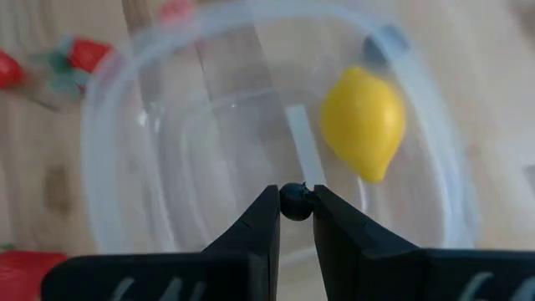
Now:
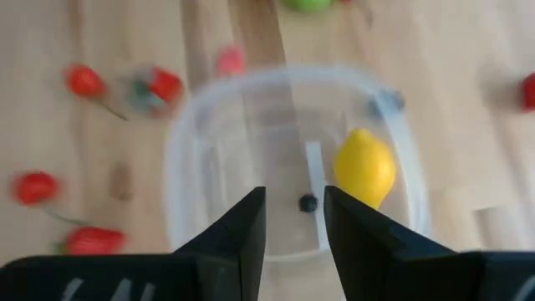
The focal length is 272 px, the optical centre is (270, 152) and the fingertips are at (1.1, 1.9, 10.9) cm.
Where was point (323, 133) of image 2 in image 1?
[307, 94]
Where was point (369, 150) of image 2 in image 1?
[367, 92]
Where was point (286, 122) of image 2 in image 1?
[258, 85]
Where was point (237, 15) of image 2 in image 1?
out of view
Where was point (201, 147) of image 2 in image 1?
[153, 128]
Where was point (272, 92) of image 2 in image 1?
[235, 43]
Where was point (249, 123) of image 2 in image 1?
[211, 88]
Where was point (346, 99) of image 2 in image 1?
[333, 42]
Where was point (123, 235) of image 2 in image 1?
[64, 255]
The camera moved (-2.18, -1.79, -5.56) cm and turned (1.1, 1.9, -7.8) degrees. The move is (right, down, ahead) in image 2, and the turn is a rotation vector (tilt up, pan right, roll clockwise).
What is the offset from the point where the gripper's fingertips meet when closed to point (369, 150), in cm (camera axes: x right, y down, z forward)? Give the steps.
Match in image 1: (367, 92)
Lens distortion: small
Without the rotation = (367, 92) rotated by (-1.1, -1.9, 7.8) degrees = (363, 111)
Parallax in y = 111 - 150 = -39 px
Pixels from centre = 111 - 152 = -41 px
Depth = (focal length * move down - pixels from centre * move ahead) / parallax = (272 * (-1.79) - (-41) * (-5.56)) / (-39) = (-486.88 - 227.96) / (-39) = -714.84 / (-39) = 18.3 cm
Right of the camera = (x - centre x) * depth / focal length = (369 - 270) * 18.3 / 272 = 6.7 cm
Down from the camera = (y - centre y) * depth / focal length = (150 - 152) * 18.3 / 272 = -0.1 cm
Offset = (right, down, depth) - fingertips = (6.7, -0.1, 18.3) - (1.1, 1.9, 10.9) = (5.6, -2.0, 7.4) cm
Would the fingertips close on that exact spot? no
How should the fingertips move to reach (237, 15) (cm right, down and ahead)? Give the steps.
Match in image 1: out of view, so can't triangulate
Depth by eye ~ 26.4 cm
Right of the camera = (x - centre x) * depth / focal length = (237 - 270) * 26.4 / 272 = -3.2 cm
Down from the camera = (y - centre y) * depth / focal length = (15 - 152) * 26.4 / 272 = -13.3 cm
Offset = (right, down, depth) - fingertips = (-3.2, -13.3, 26.4) - (1.1, 1.9, 10.9) = (-4.3, -15.2, 15.5) cm
Would the fingertips close on that exact spot? no
